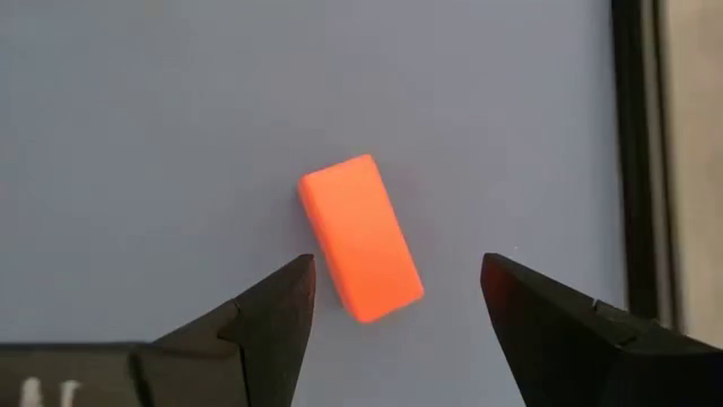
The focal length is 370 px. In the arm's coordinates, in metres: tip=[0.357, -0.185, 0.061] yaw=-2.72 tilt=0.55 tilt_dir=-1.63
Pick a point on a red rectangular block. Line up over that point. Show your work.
Red rectangular block: at (362, 239)
Where the gripper would land: (364, 264)
Gap right in the picture ≈ -0.001 m
Gap up in the picture ≈ 0.010 m
Picture right, in the arm's axes = (cos(yaw), sin(yaw)) = (cos(-2.72), sin(-2.72)) = (-0.912, -0.409)
Picture up, in the arm's axes = (-sin(yaw), cos(yaw)) = (0.409, -0.912)
Move = gap right · picture right + gap up · picture up = -0.001 · (-0.912, -0.409) + 0.010 · (0.409, -0.912) = (0.005, -0.009) m
Goal = tip + move = (0.357, -0.185) + (0.005, -0.009) = (0.362, -0.194) m
Length of the move = √(0.005² + (-0.009)²) = 0.010 m
Already lined up (within 0.02 m)? 0.010 < 0.02, so yes
